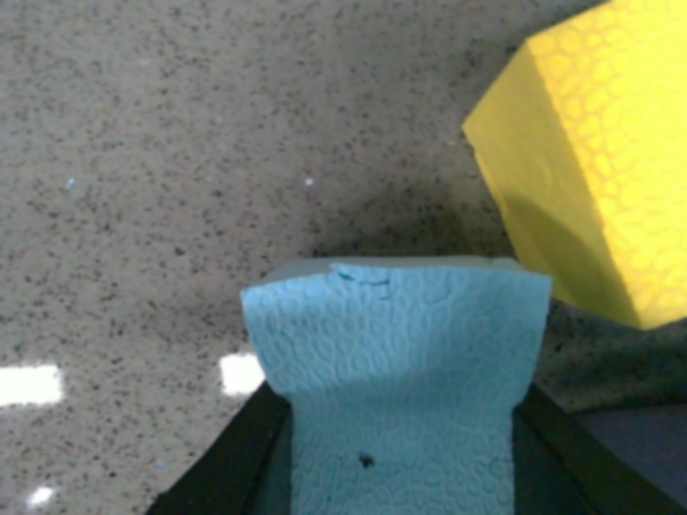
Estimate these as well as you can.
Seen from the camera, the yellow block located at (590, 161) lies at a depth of 0.074 m.
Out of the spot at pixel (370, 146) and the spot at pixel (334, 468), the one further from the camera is the spot at pixel (370, 146).
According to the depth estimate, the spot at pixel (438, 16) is 0.133 m from the camera.
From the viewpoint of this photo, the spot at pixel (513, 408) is 0.079 m away.
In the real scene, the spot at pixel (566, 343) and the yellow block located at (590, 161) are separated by 0.081 m, point to point.
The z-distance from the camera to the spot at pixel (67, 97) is 0.145 m.
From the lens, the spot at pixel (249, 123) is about 0.140 m away.
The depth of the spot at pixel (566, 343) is 0.135 m.
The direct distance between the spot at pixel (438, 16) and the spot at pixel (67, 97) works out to 0.127 m.
